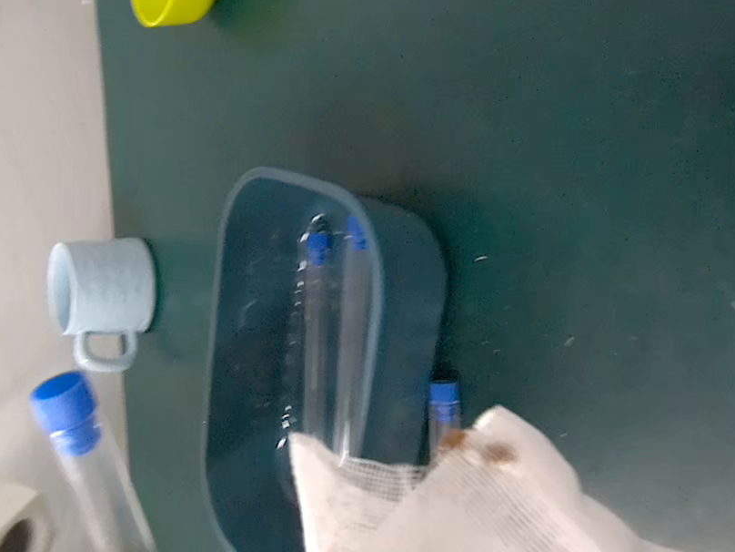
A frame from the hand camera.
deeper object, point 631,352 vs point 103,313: Point 103,313
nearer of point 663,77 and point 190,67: Point 663,77
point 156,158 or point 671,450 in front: Point 671,450
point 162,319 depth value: 620 millimetres
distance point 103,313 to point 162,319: 61 millimetres
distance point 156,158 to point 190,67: 104 millimetres
